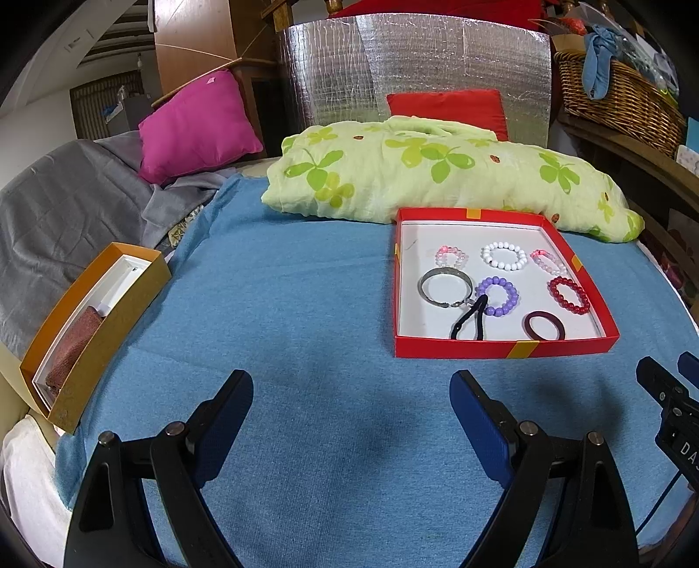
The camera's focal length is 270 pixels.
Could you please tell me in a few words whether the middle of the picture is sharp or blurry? Fairly sharp
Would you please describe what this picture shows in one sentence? Two robot grippers are held over a bed with a blue cover, on which there are a red-edged box of bracelets, a gold-coloured box with a brown item inside, and a green floral quilt.
Estimate how far point <387, 278> lies from the shallow red tray @ <501, 349> in the physical scene. Use mm. Digits only. 161
Give the depth of the shallow red tray @ <501, 349> relative to the camera. Use mm. Digits only. 209
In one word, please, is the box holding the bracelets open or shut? Open
